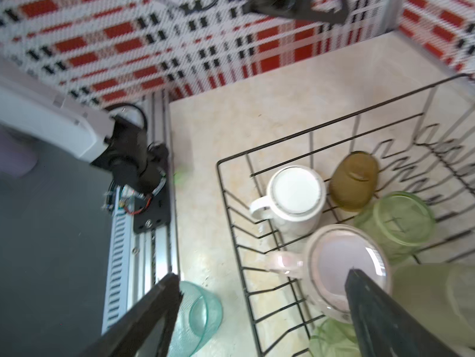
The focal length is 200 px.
Q: To tow the dish rack at 458,150 toward the nearer side edge of the picture, do you pull it left?
A: No
Q: Which of the image's two halves, right or left, should you print if you want the part of the dish rack at 458,150 in the print?
A: Right
Q: Suppose the amber tumbler at 353,184 gets bumped rightward in the photo. Does that move it toward the centre?
A: No
